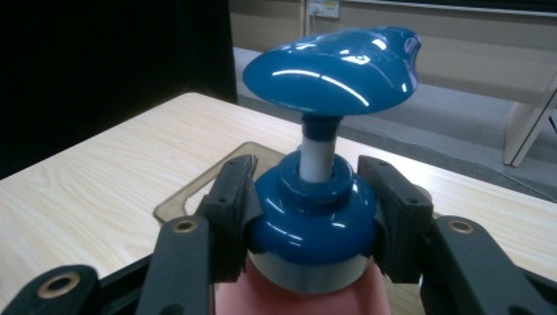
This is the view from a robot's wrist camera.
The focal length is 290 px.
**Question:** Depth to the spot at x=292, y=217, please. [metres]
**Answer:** ~0.07 m

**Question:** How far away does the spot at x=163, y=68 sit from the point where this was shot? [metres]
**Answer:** ~1.32 m

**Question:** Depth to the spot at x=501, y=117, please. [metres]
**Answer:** ~1.74 m

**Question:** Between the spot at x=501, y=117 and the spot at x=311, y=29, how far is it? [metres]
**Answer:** ~1.28 m

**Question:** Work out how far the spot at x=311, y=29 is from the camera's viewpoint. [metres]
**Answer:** ~1.61 m

